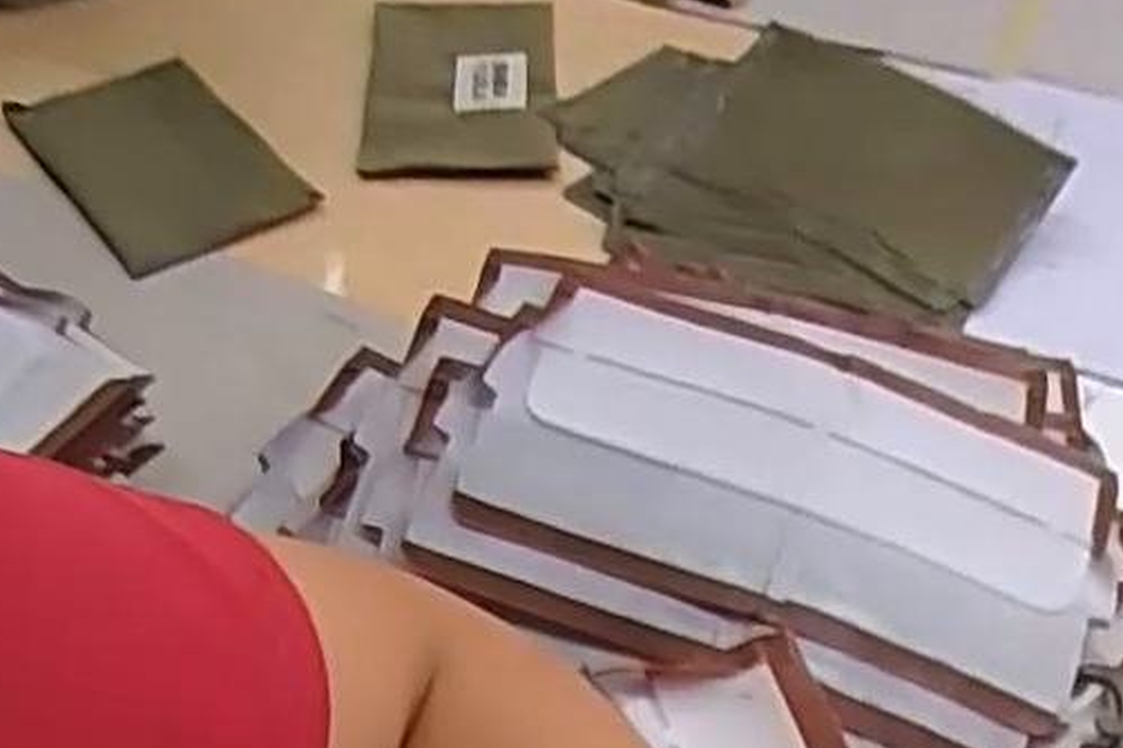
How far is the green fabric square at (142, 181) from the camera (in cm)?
77.7
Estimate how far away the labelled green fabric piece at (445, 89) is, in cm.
84.4
